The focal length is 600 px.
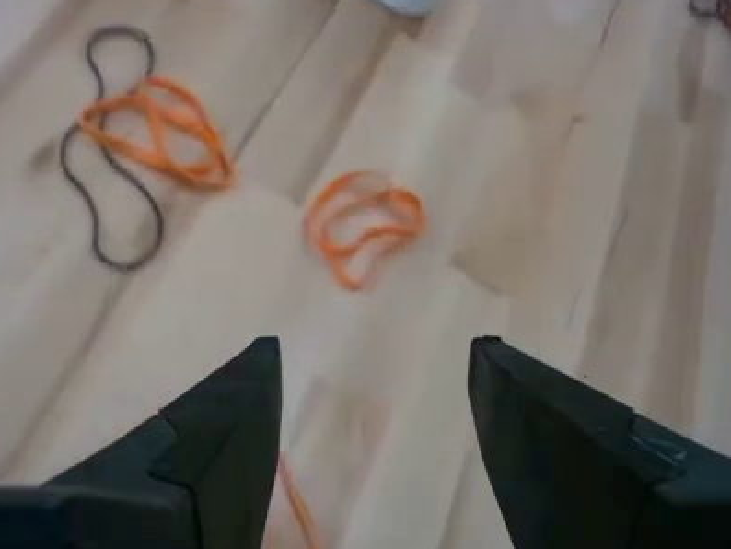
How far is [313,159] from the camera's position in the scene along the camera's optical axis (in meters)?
0.339

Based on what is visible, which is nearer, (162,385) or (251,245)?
(162,385)

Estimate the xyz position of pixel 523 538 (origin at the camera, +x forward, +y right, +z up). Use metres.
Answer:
(0.087, 0.022, -0.038)

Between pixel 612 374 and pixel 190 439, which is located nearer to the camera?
pixel 190 439

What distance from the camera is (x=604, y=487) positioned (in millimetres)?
67

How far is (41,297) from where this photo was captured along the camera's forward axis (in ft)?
0.872

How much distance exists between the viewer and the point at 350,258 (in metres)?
0.322

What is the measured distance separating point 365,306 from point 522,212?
12.3 centimetres

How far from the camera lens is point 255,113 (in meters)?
0.338

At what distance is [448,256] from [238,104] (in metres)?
0.149

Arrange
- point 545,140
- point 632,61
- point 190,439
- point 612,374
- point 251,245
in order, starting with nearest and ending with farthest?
point 190,439, point 251,245, point 612,374, point 545,140, point 632,61

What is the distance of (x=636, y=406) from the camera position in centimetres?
34.5

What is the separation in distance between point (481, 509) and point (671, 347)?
6.31 inches

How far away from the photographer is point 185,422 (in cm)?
7.1

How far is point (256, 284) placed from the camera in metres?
0.301

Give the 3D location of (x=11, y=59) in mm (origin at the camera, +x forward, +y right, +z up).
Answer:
(303, -190, 115)

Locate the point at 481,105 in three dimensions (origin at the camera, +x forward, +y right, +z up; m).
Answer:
(0.393, 0.075, 0.110)

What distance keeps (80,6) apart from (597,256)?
342 mm

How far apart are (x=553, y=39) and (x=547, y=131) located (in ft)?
0.281

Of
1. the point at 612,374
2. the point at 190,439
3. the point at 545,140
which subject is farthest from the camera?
the point at 545,140

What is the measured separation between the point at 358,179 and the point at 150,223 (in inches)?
4.67

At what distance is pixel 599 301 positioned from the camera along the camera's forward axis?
363 millimetres

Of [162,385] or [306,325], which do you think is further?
[306,325]
